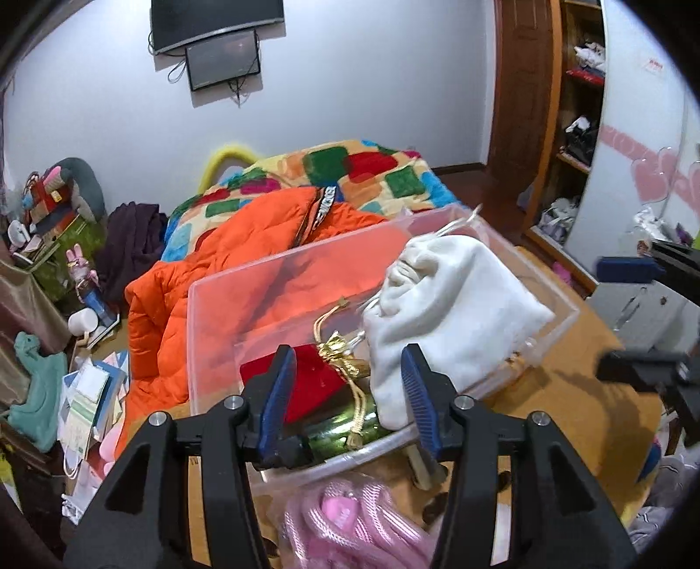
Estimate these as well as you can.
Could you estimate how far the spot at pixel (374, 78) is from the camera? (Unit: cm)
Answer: Estimated at 138.4 cm.
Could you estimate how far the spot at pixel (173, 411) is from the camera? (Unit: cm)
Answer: Estimated at 18.1 cm.
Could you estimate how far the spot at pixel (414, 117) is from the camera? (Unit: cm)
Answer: Estimated at 169.3 cm.
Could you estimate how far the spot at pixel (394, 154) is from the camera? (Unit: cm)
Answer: Estimated at 76.1 cm.
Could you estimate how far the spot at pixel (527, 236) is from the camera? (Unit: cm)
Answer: Estimated at 135.3 cm.
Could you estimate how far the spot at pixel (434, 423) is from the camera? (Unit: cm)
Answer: Estimated at 7.0 cm.
